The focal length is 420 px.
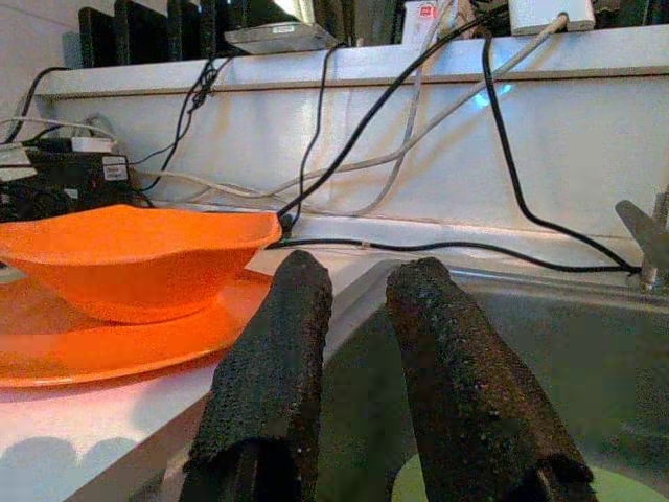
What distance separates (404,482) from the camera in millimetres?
357

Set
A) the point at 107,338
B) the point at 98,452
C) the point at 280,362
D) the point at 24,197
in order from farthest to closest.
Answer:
the point at 24,197
the point at 107,338
the point at 98,452
the point at 280,362

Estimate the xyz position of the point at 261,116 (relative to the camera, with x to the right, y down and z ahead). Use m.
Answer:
(-0.098, -0.173, 0.561)

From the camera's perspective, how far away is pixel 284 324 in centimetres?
7.2

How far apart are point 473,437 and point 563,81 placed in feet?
1.537

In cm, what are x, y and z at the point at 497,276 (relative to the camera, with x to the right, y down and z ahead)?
(16.1, 3.1, 41.4)

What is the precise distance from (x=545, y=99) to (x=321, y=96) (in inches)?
9.83

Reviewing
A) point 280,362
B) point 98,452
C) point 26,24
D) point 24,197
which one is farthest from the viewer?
point 26,24

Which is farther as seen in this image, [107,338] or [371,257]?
[371,257]

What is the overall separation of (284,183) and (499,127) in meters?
0.283

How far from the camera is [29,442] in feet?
0.591

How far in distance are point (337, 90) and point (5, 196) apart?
0.448 meters

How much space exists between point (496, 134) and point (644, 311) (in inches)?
8.79

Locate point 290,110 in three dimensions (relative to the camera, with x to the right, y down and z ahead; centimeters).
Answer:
(-5.8, -17.6, 54.3)

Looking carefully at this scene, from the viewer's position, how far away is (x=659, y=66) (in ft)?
1.268

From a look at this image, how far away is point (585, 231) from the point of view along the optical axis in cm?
45.2

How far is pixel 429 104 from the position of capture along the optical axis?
1.561 feet

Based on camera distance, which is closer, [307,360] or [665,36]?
[307,360]

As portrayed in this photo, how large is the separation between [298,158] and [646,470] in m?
0.484

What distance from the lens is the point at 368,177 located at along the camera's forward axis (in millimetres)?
522

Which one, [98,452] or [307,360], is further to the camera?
[98,452]

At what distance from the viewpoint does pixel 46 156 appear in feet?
1.875

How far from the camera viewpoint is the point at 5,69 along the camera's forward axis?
0.666 metres
